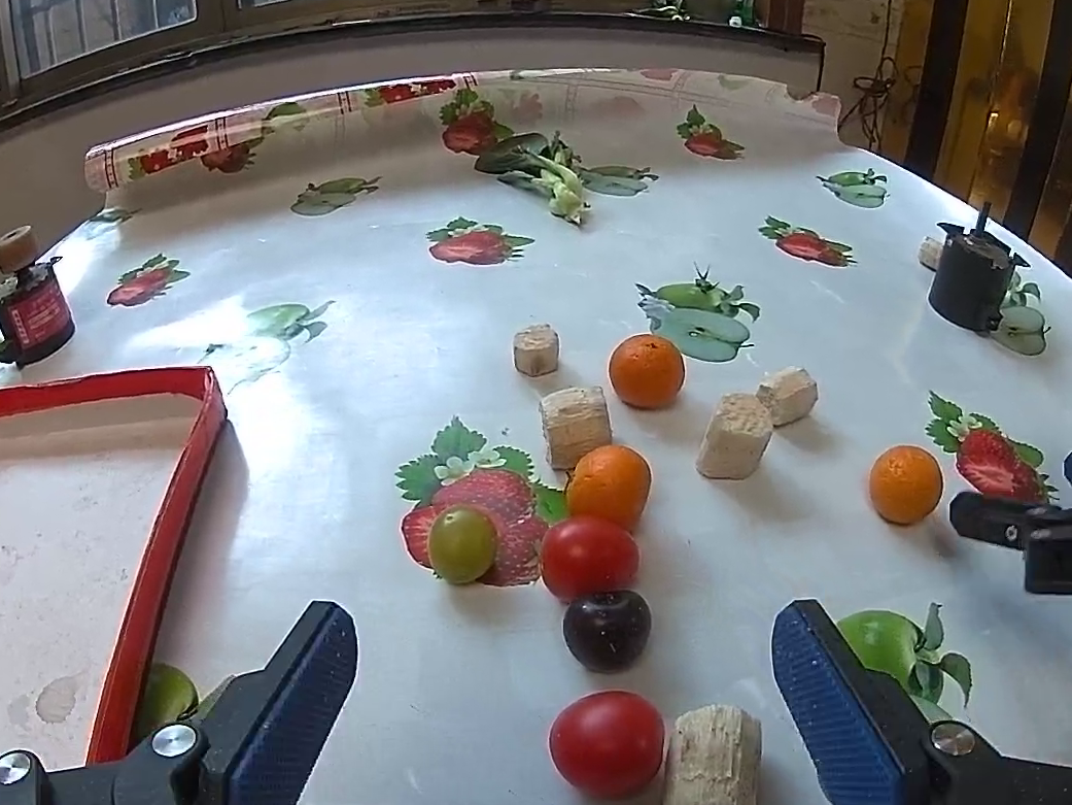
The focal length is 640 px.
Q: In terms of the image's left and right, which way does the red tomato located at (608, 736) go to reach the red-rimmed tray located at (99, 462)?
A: Left.
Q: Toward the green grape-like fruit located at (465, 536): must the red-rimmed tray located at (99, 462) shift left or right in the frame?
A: Right.
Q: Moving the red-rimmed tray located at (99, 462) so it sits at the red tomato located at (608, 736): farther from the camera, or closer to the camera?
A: Closer.
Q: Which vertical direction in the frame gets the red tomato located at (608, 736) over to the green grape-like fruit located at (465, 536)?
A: Up.
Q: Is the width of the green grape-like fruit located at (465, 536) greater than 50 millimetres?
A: No.
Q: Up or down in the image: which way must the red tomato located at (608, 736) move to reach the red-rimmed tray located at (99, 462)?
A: Up.
